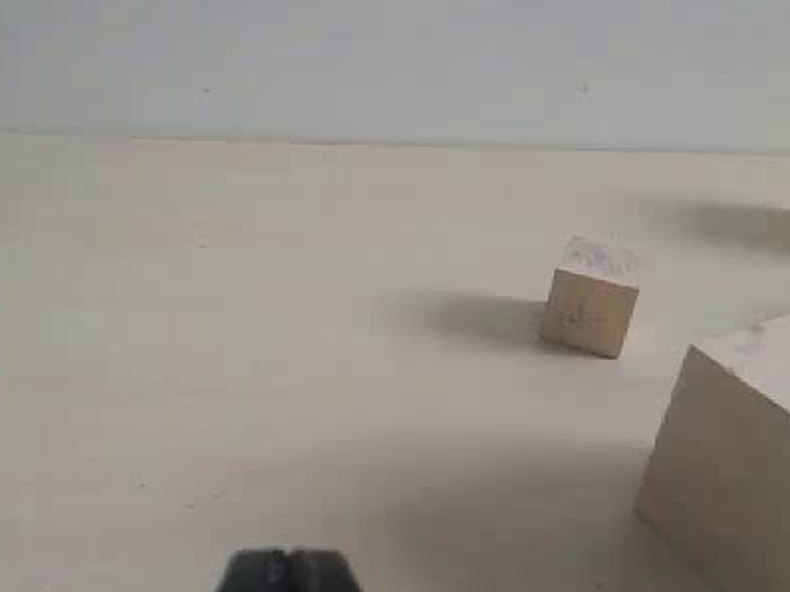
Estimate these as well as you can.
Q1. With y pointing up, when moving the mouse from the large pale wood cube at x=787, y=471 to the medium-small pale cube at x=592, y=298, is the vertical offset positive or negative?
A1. positive

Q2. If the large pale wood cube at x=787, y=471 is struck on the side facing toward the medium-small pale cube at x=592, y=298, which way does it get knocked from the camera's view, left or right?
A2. right

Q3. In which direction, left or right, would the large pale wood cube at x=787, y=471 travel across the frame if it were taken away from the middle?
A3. right

